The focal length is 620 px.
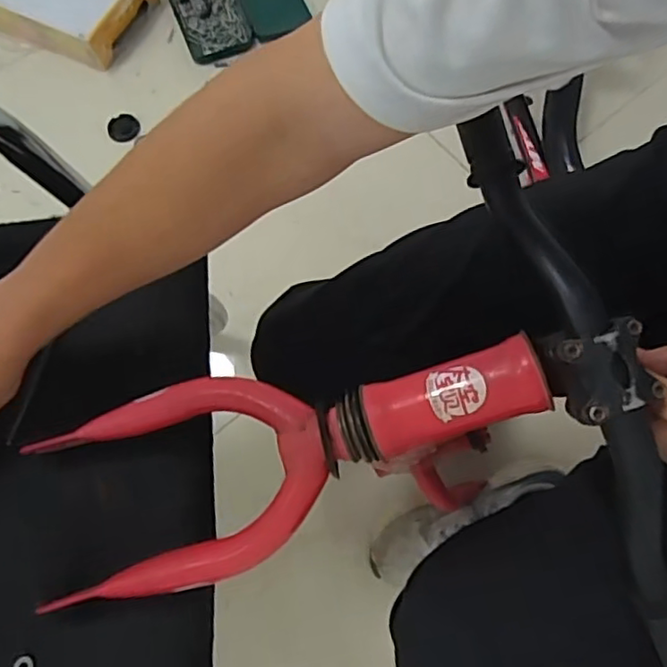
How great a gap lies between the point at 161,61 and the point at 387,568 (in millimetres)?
929

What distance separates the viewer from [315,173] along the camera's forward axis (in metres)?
0.304

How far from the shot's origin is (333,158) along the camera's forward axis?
29.5 cm

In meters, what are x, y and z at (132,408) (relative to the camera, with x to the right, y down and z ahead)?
(-0.134, 0.048, 0.420)

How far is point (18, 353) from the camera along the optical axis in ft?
1.247

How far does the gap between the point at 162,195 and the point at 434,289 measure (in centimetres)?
21.1

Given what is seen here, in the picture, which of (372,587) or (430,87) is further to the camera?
(372,587)

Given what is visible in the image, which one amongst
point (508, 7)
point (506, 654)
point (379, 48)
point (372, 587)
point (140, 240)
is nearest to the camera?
point (508, 7)

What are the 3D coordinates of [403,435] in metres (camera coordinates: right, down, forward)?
(0.040, 0.057, 0.370)

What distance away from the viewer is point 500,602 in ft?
1.291

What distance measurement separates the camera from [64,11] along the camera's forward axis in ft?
3.774

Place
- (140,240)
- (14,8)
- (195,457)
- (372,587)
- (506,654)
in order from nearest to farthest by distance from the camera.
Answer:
(140,240)
(506,654)
(195,457)
(372,587)
(14,8)

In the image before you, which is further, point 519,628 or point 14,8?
point 14,8

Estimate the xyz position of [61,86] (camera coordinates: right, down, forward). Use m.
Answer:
(-0.475, -0.434, 1.041)

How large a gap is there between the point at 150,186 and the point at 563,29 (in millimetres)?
199

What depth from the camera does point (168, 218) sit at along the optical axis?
31.2 centimetres

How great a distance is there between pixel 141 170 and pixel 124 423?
185 mm

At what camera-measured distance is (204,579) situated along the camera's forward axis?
39.4cm

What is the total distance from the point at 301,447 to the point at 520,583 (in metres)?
0.155

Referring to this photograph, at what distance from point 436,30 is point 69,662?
43.2 centimetres

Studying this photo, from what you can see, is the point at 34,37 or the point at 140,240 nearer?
the point at 140,240

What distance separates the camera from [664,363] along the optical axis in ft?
1.153

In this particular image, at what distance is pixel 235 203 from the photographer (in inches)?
12.30
